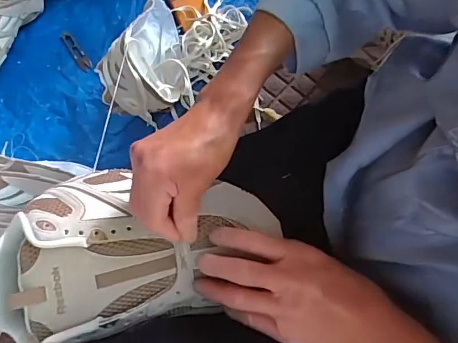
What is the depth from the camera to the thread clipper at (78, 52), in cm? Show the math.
Opposite edges: (63, 32), (88, 70)
Actual size across the view: about 9.3 cm
Size in the image = sqrt((88 - 63)^2 + (70 - 32)^2) = 45 px
Focal length: about 410 px
Depth = focal length * actual size / size in the image = 410 * 9.3 / 45 = 84.7 cm
